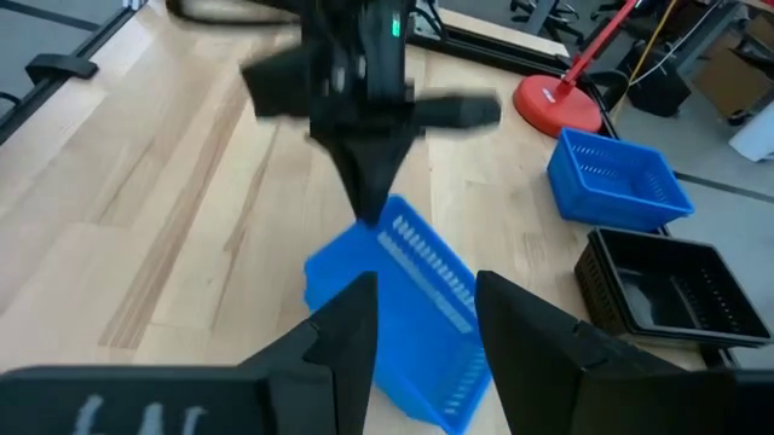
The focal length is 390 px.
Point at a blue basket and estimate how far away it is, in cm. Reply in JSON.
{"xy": [431, 373], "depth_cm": 31.6}
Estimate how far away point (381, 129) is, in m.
0.244
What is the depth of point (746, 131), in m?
2.603
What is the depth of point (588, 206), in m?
0.465
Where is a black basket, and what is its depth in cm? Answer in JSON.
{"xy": [662, 291], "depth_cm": 44.5}
